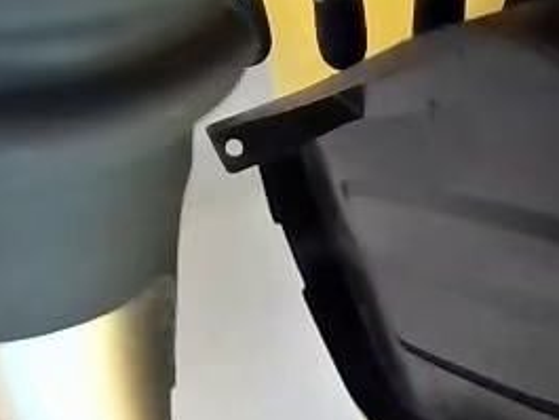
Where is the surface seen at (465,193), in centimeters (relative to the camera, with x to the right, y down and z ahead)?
(5.4, -0.5, 18.8)

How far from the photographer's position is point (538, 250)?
0.174m

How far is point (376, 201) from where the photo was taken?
0.236 meters

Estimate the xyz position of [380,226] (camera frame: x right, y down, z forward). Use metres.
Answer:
(0.037, 0.006, 0.243)

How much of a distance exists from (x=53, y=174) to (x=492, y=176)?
14.2cm

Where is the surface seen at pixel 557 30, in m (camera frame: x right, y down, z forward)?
(0.042, -0.027, 0.093)

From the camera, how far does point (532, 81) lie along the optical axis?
0.478 feet

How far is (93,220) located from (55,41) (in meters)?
0.017

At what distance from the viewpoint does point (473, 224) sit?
191 mm

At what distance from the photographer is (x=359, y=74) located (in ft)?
0.520

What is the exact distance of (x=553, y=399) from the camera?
0.193 meters

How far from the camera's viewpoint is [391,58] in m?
0.142

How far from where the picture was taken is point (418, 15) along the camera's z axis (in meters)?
0.164

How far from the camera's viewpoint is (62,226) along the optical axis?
59 millimetres
